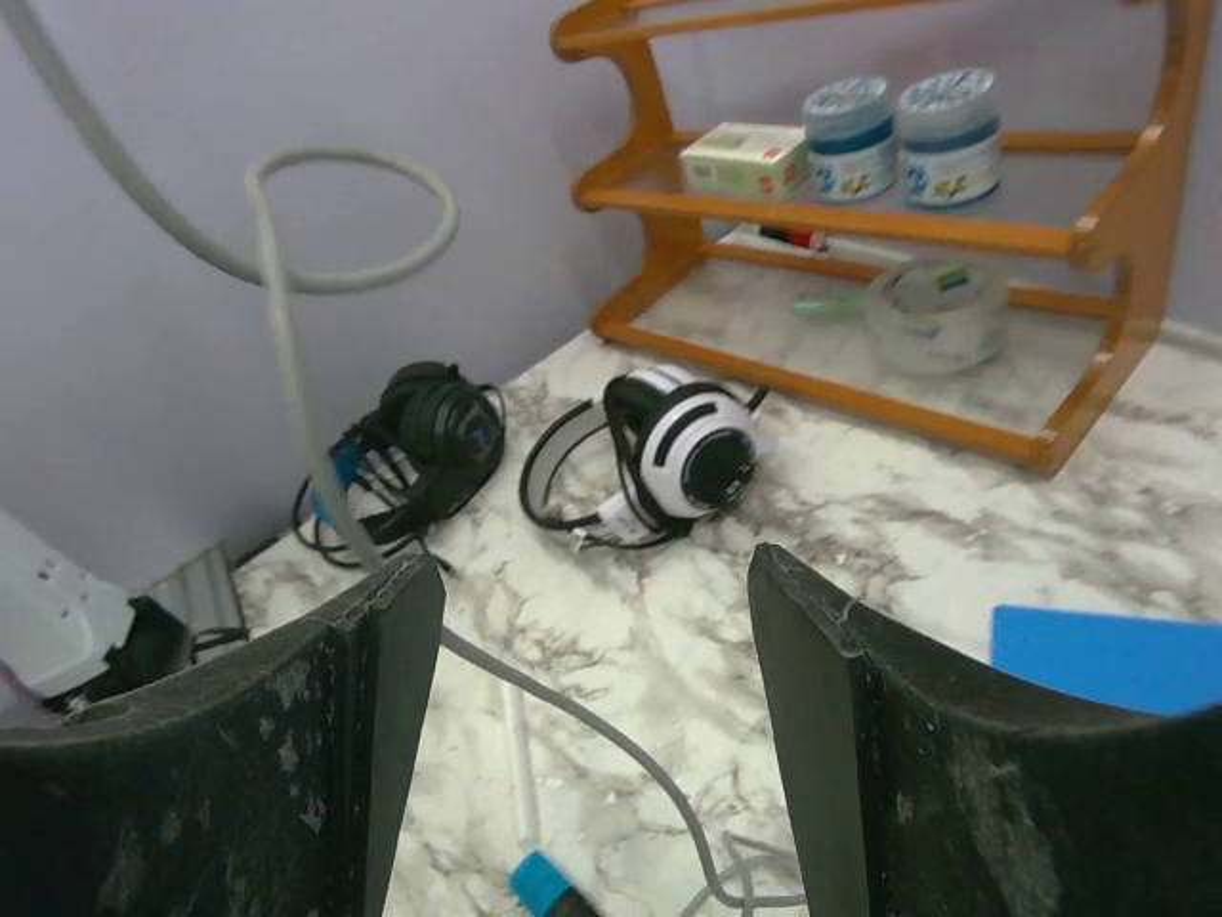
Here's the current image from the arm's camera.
What are the camera-frame x, y, z coordinates of the tape roll, in inches? The axes are x right, y down, z forward.
Answer:
[10.0, -4.7, 23.2]
I need the 3D location of the white-and-black headphones in the camera's coordinate frame (x right, y down, z forward). What is it in inches?
Answer:
[1.9, -0.7, 21.2]
Provide the 3D position vector of the blue-tipped plug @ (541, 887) in the camera's frame, axes x right, y down, z forward, in inches.
Answer:
[-1.7, 9.3, 16.4]
